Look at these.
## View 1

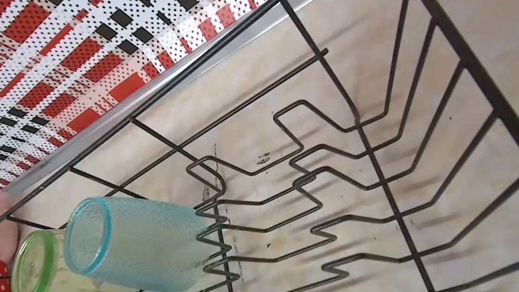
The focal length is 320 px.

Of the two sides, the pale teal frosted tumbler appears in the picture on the left.
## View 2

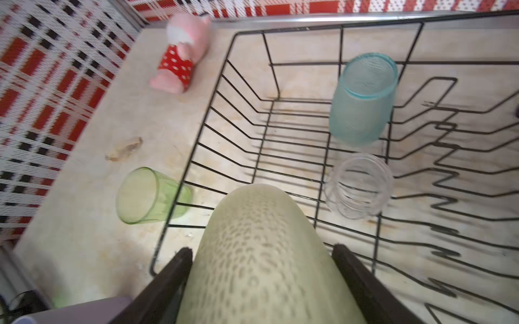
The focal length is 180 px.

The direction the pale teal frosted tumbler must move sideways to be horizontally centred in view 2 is left.
